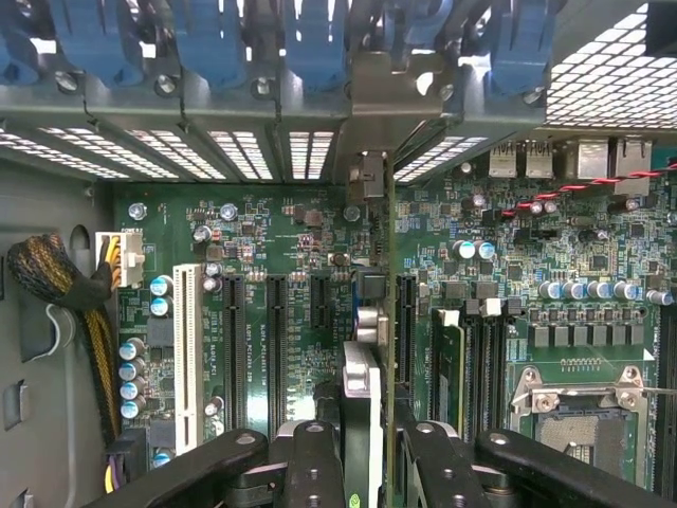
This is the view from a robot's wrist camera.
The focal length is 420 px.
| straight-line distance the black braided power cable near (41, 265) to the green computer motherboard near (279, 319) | 10.0 centimetres |
